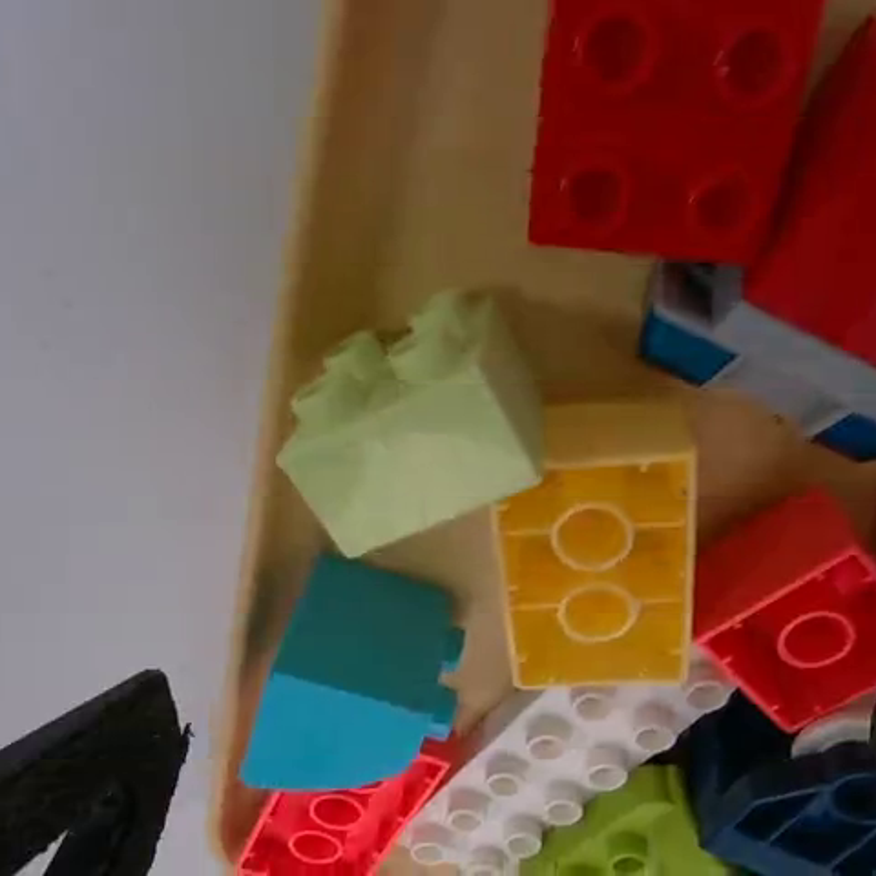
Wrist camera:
Query: With the yellow block at pixel (595, 595) as reference, answer right or left: where is the small red block at pixel (814, 603) in the image?
Result: right
Query: Seen from the wrist camera, is moving the yellow block at pixel (595, 595) toward the pale green block at pixel (420, 429) a move to the right or to the left?
Result: left
Query: In the image, is the pale green block at pixel (420, 429) up or down from the yellow block at pixel (595, 595)?
Result: up
Query: Toward the small red block at pixel (814, 603), does the pale green block at pixel (420, 429) need to move up or down in the image?
Result: down
